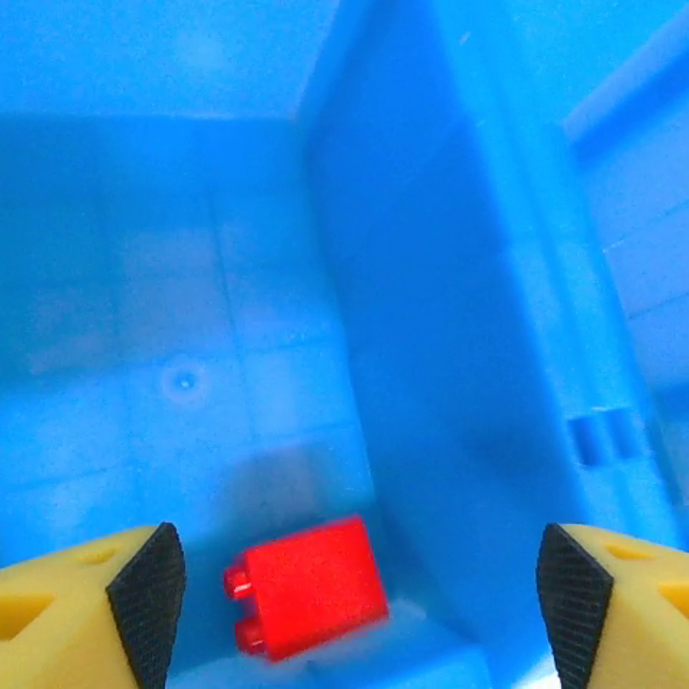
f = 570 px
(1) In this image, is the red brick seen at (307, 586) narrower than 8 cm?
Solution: yes
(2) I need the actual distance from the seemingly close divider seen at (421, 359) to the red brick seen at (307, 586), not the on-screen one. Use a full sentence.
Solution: The distance of the seemingly close divider seen at (421, 359) from the red brick seen at (307, 586) is about 7.6 cm.
